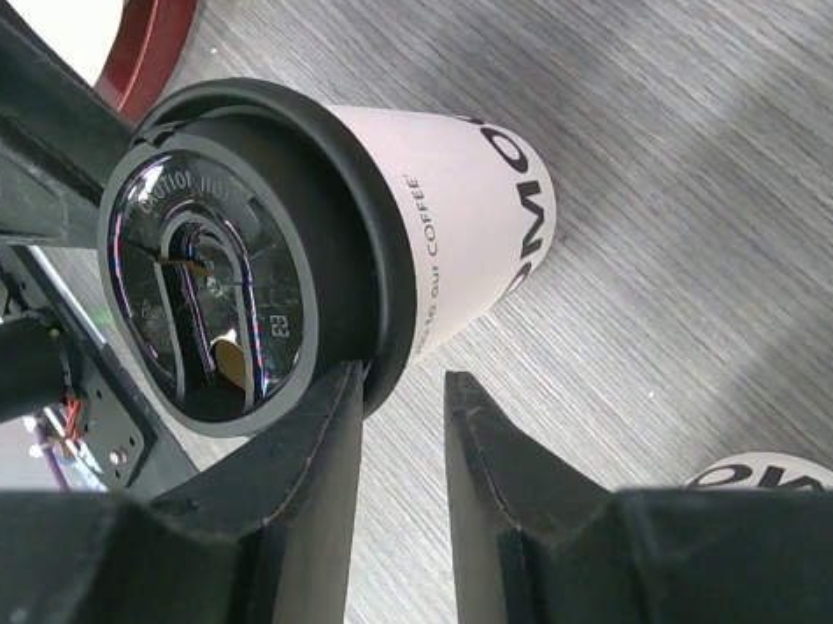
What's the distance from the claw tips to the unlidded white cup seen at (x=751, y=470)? roughly 11.2 cm
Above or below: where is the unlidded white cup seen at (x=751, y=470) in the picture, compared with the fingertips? below
